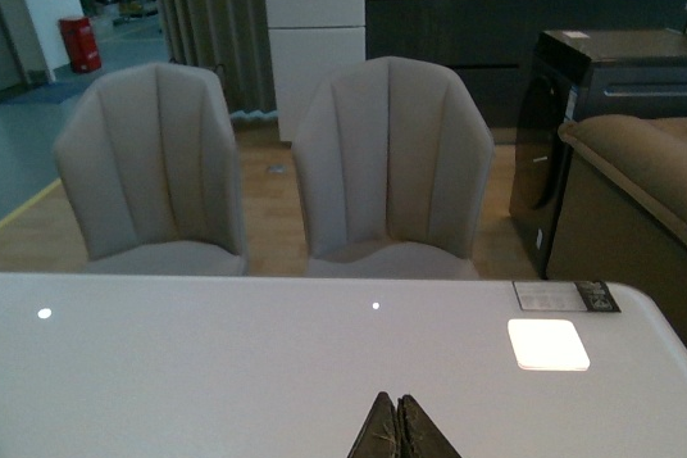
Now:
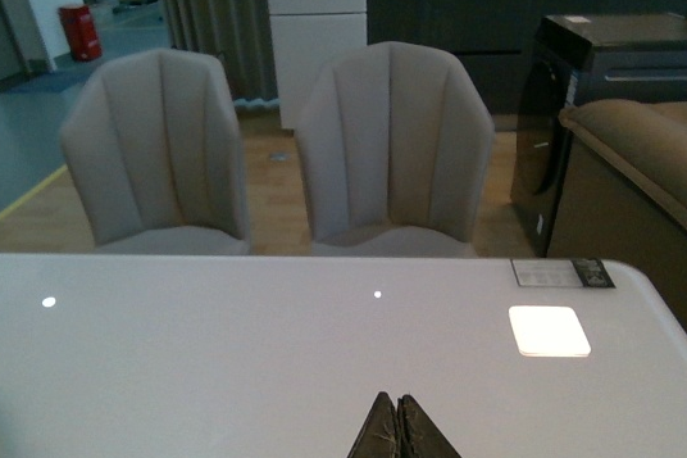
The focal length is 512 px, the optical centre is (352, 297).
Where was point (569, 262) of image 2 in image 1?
[573, 284]
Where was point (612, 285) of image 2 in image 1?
[617, 309]
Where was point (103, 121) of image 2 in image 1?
[98, 135]
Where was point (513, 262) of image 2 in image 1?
[515, 284]
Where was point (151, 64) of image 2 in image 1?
[148, 78]
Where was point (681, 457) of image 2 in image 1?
out of view
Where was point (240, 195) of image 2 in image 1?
[236, 210]
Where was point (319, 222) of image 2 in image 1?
[317, 238]
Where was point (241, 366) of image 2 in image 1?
[234, 392]
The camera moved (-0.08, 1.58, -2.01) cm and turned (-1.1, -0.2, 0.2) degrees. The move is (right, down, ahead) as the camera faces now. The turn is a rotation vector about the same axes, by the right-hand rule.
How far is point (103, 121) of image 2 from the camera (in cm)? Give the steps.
Match in image 1: (98, 135)
Lens distortion: small
Corrected for the turn = (98, 135) rotated by (1.1, 0.2, -0.2) degrees = (98, 125)
Parallax in x = 98 - 103 = -5 px, too small to triangulate
Depth by eye ~ 118.2 cm
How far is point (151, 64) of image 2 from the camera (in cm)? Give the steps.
Match in image 1: (148, 78)
Lens distortion: small
Corrected for the turn = (148, 78) rotated by (1.1, 0.2, -0.2) degrees = (148, 67)
Parallax in x = 148 - 151 = -3 px, too small to triangulate
Depth by eye ~ 116.1 cm
